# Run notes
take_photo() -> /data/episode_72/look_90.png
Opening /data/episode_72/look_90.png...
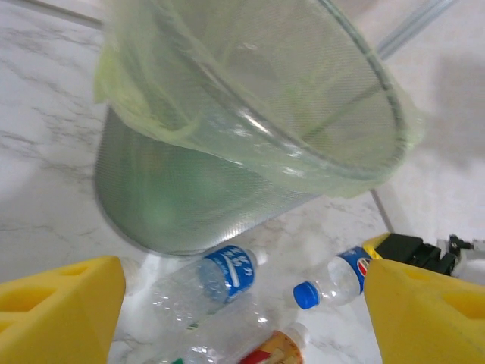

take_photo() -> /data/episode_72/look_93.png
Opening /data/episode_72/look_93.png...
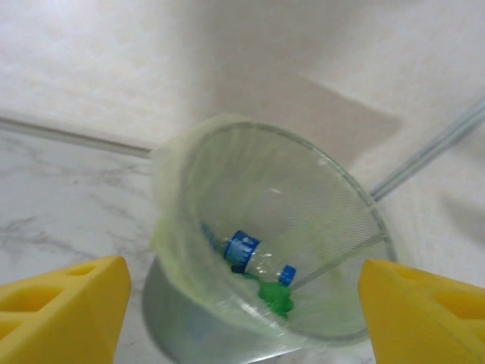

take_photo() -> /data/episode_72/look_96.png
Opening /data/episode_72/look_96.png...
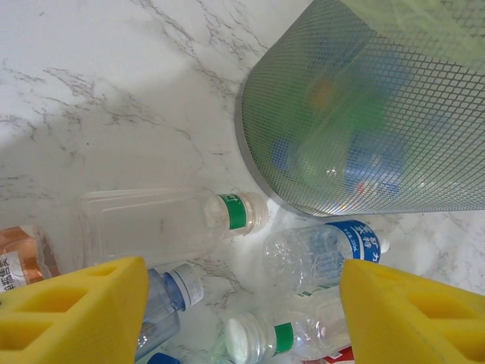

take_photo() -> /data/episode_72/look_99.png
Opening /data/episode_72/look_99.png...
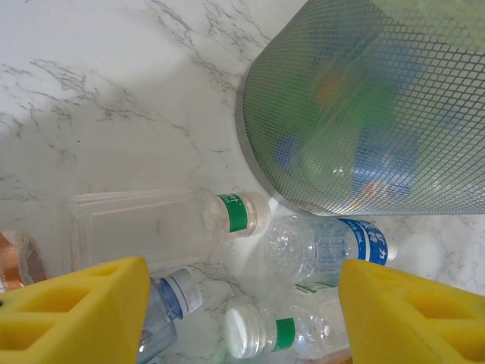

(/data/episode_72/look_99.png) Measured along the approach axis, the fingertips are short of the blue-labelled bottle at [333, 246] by 16.0 centimeters.
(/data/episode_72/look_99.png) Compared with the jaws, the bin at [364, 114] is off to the right.
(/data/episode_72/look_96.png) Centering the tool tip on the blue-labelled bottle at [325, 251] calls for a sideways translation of 8.5 centimeters right.
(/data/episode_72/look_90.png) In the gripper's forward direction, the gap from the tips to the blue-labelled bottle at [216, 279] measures 18.4 centimeters.
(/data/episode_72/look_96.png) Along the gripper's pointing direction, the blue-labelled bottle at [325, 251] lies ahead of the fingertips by 16.8 centimeters.
